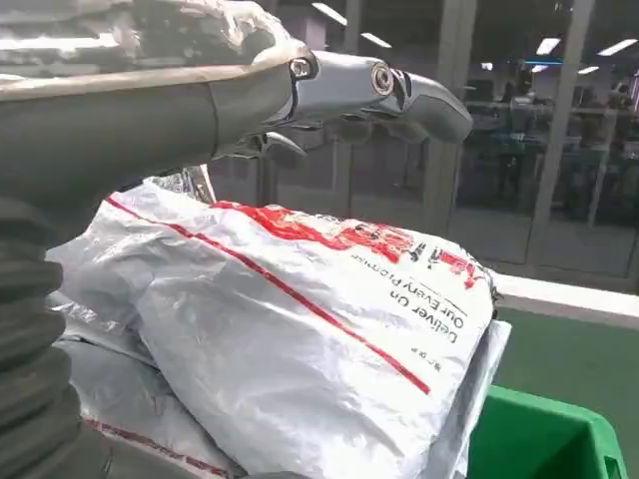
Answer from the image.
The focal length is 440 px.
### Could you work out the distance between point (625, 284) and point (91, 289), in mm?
Around 3328 millimeters.

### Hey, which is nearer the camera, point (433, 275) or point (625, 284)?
Point (433, 275).

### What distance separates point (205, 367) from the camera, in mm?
Around 234 millimeters.

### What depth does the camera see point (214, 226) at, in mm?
Around 269 millimeters.

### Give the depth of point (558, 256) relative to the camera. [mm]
Around 2887 millimeters.

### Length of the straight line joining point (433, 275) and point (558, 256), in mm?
Around 3060 millimeters.

